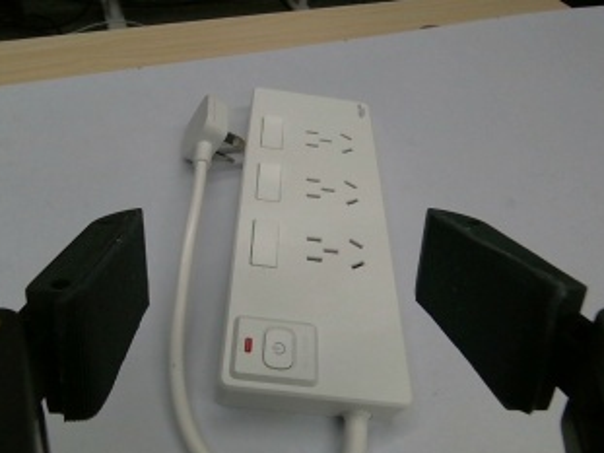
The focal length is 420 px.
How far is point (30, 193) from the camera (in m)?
0.255
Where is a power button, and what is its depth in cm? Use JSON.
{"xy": [282, 348], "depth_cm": 19.0}
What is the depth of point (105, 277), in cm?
8.0
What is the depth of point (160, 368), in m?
0.204
